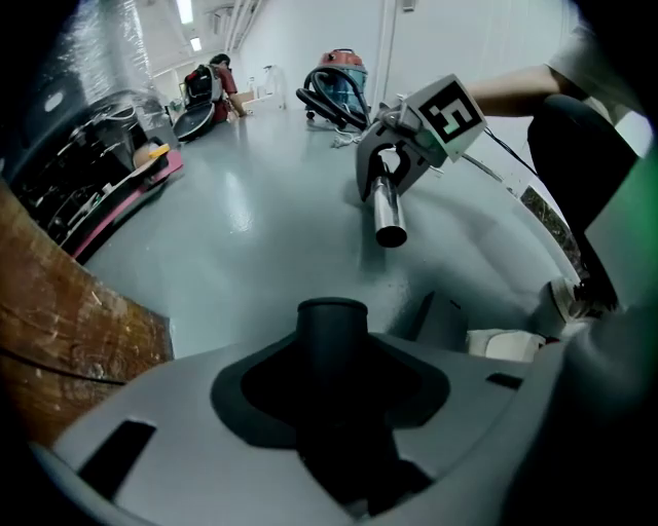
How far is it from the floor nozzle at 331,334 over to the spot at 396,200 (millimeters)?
161mm
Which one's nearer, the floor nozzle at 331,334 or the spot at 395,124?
The floor nozzle at 331,334 sits closer.
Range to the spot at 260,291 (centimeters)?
Somewhere near 15.6cm.
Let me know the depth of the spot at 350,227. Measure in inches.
8.6in or so.
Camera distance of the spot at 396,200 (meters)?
It's roughly 0.168m from the lens.
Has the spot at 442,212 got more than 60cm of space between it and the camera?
no
